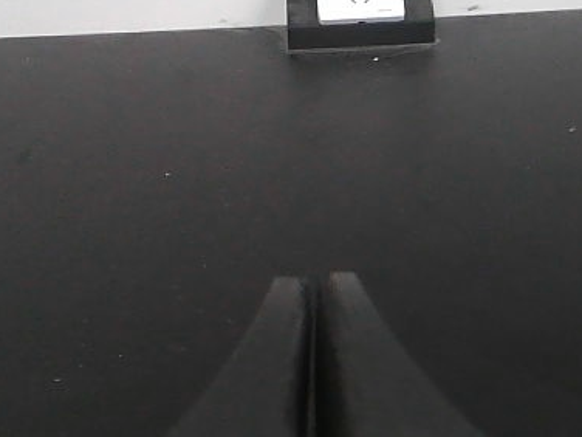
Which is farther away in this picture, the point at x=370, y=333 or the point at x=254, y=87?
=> point at x=254, y=87
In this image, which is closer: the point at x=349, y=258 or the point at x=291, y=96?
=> point at x=349, y=258
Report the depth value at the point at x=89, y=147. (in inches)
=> 21.9
